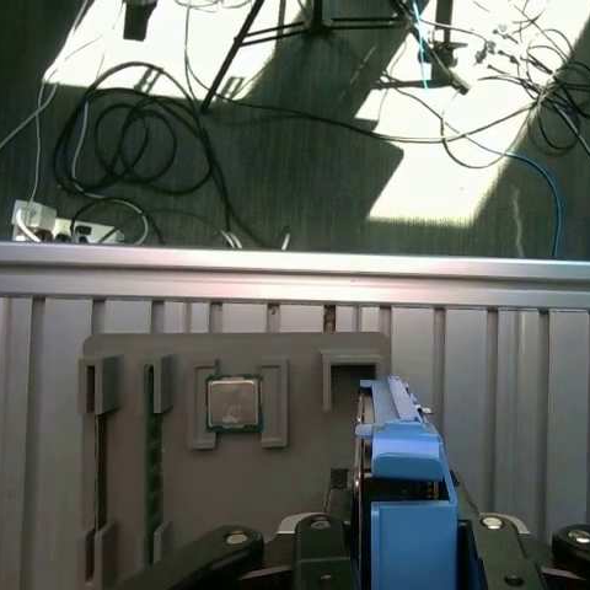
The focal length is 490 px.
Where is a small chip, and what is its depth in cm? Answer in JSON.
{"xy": [235, 396], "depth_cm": 32.1}
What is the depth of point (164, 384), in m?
0.313
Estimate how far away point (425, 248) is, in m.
1.226
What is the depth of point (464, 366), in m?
0.359
